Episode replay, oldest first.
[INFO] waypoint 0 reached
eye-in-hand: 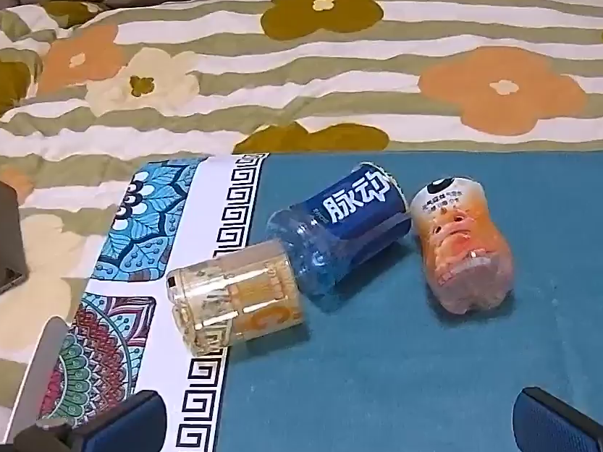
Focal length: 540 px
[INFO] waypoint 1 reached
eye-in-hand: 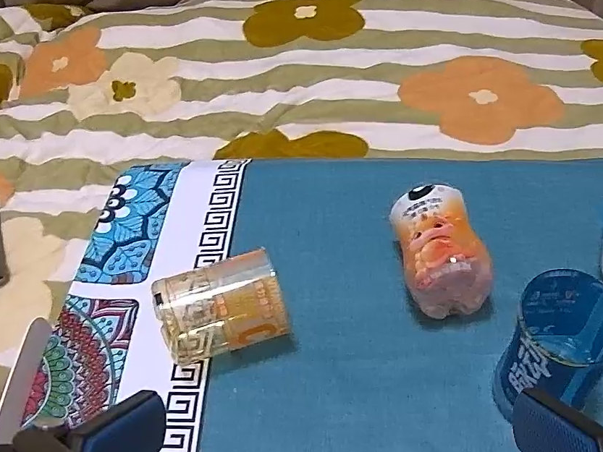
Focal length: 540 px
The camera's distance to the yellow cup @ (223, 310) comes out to 0.322 metres.
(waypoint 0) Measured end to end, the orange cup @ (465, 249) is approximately 0.095 metres.
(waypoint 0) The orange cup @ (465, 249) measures 0.055 metres across.
